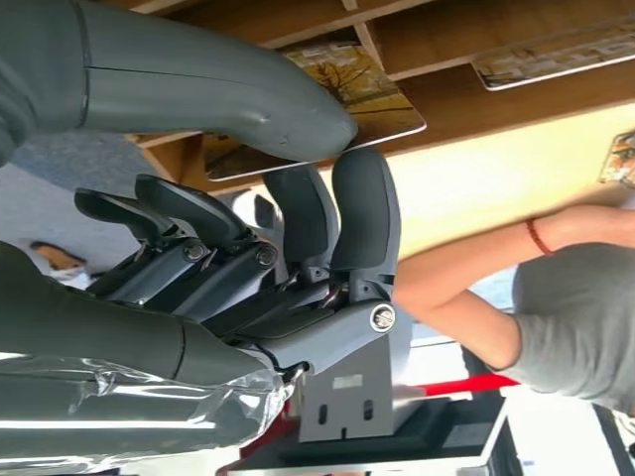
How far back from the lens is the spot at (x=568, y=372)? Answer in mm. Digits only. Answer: 569
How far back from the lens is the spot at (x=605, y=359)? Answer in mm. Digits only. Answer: 569
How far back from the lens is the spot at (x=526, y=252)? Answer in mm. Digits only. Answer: 511
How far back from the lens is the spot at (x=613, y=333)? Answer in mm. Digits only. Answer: 572
